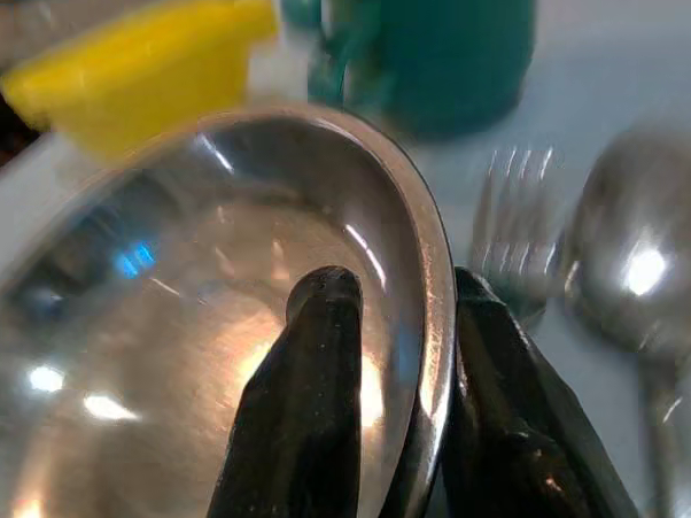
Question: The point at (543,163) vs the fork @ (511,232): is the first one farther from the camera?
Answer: Yes.

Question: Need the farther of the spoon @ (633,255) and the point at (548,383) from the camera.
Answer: spoon @ (633,255)

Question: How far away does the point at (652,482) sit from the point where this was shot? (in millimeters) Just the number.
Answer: 91

